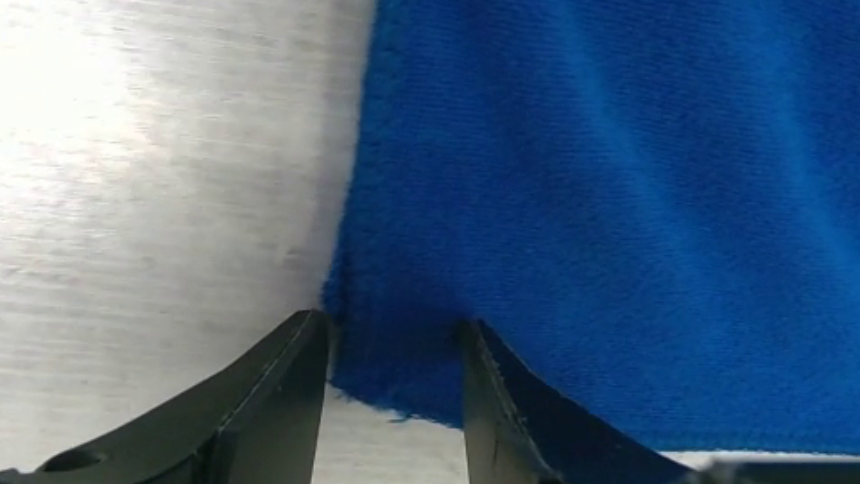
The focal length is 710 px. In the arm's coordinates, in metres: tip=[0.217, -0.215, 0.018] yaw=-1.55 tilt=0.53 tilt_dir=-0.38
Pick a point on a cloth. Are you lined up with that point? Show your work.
Cloth: at (674, 144)
Where the gripper would land: (387, 323)
Gap right in the image ≈ 0.061 m
Gap up in the image ≈ 0.037 m
Image right, in the arm's axes = (cos(yaw), sin(yaw)) = (cos(-1.55), sin(-1.55)) = (0.021, -1.000)
Image up, in the arm's axes = (-sin(yaw), cos(yaw)) = (1.000, 0.021)
Move = gap right * image right + gap up * image up = 0.061 * (0.021, -1.000) + 0.037 * (1.000, 0.021) = (0.038, -0.060) m
Target = tip + move = (0.217, -0.215) + (0.038, -0.060) = (0.255, -0.275) m
Distance to move = sqrt(0.038^2 + (-0.060)^2) = 0.071 m
Lined up (within 0.02 m)? 0.071 >= 0.02, so no
